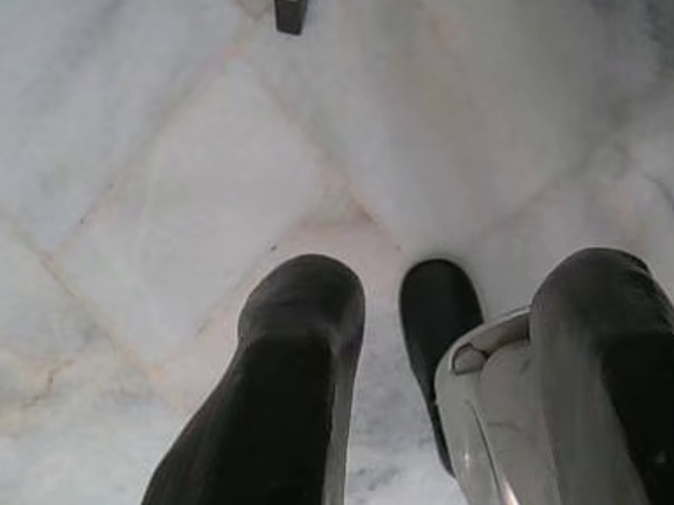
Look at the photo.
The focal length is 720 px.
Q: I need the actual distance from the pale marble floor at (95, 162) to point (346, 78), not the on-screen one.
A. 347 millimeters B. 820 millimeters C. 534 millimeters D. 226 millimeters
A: D.
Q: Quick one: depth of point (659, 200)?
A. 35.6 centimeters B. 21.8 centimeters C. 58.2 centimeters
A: C.
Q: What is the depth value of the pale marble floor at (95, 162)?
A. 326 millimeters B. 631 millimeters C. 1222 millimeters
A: B.
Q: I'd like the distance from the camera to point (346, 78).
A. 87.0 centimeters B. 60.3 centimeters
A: B.
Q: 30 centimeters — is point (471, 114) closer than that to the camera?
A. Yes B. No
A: B.
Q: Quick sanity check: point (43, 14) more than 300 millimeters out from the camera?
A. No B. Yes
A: B.
